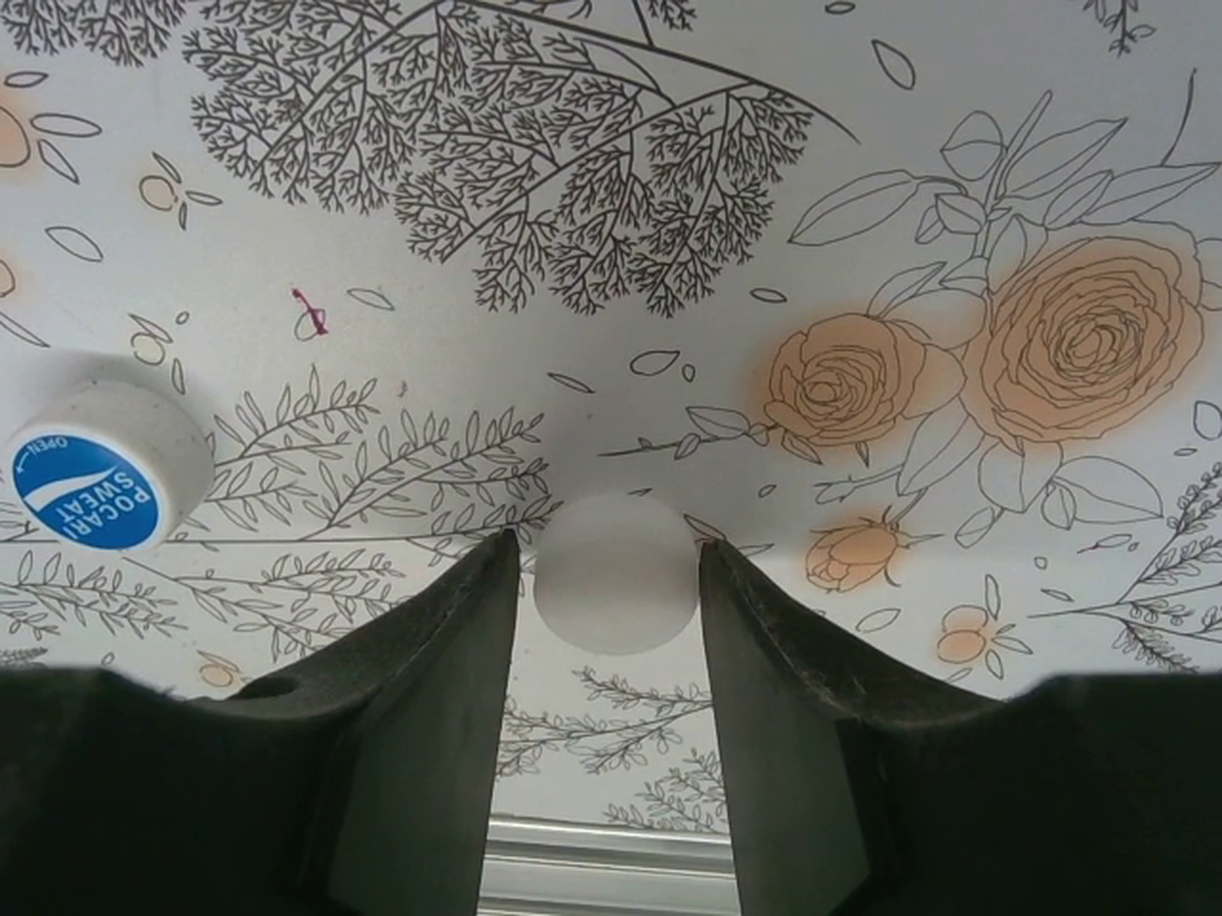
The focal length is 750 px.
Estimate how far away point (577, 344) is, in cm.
13.0
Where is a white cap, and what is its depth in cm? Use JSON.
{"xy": [111, 466], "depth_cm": 12.7}
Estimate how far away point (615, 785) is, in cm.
19.4
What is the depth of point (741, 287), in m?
0.12
